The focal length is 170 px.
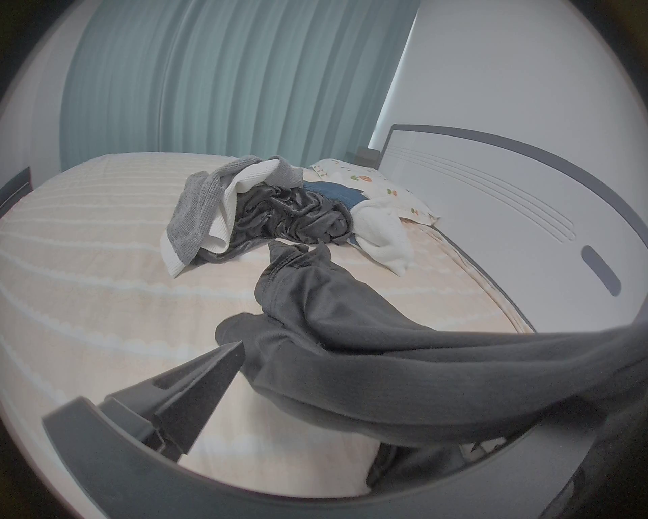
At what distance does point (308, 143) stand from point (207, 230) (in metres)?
1.37

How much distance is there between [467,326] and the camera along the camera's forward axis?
256 millimetres

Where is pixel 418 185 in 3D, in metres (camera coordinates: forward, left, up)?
(0.742, -0.456, 0.355)

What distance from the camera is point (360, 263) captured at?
328mm

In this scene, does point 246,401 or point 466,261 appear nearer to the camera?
point 246,401

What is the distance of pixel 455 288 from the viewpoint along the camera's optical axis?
355mm

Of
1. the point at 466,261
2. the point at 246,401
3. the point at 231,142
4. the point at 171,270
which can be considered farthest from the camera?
the point at 231,142

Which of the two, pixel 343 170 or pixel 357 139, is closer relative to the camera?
pixel 343 170

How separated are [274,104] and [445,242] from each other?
139.4 centimetres

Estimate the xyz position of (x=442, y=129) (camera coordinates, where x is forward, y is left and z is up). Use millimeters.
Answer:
(579, -539, 583)

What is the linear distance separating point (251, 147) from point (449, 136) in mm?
1293

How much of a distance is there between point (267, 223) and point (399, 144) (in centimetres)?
100.7

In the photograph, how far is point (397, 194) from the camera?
0.62m

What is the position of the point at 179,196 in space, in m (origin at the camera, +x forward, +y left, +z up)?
(0.344, 0.356, 0.157)

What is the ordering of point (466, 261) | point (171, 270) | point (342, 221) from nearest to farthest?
1. point (171, 270)
2. point (342, 221)
3. point (466, 261)

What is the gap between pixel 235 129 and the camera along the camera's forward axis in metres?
1.04

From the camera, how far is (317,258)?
252 millimetres

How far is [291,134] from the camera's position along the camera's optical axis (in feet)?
3.80

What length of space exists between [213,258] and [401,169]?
995mm

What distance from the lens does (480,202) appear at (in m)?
0.45

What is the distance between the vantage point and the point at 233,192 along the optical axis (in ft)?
0.69

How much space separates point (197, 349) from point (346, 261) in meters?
0.26
